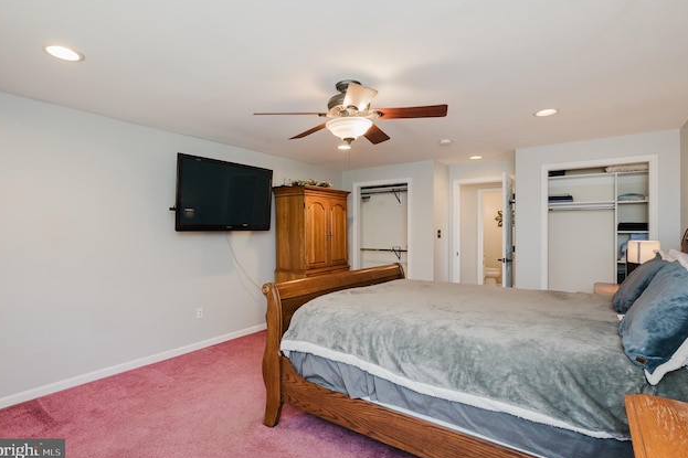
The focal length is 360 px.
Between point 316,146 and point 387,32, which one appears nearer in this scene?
point 387,32

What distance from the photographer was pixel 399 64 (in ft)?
7.37

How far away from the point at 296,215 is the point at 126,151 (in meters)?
2.01

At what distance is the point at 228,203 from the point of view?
4.04 meters

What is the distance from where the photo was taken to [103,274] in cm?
329

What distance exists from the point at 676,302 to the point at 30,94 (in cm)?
417

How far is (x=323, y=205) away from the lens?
495 centimetres

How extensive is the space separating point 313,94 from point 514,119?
6.24 ft

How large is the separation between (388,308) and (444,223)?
3608 millimetres

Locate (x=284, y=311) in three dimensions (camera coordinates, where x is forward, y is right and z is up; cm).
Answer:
(247, -41, -57)

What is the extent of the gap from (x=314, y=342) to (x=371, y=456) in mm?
732

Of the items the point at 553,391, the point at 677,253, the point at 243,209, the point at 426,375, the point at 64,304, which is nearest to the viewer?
the point at 553,391

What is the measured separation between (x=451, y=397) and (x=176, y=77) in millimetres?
2589

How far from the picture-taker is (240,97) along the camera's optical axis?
110 inches

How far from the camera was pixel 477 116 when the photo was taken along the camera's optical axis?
324 centimetres

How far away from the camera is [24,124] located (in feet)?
9.28

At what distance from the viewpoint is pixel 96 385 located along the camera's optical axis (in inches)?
122

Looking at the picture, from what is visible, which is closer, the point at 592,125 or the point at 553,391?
the point at 553,391

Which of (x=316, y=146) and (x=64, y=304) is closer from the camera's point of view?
(x=64, y=304)

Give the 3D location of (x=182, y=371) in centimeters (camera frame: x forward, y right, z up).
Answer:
(341, -153, -135)

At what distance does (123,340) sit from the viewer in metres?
3.42

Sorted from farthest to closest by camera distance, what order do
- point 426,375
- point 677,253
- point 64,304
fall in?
1. point 64,304
2. point 677,253
3. point 426,375

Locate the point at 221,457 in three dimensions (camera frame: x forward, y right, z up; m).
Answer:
(2.10, -0.72, -1.34)
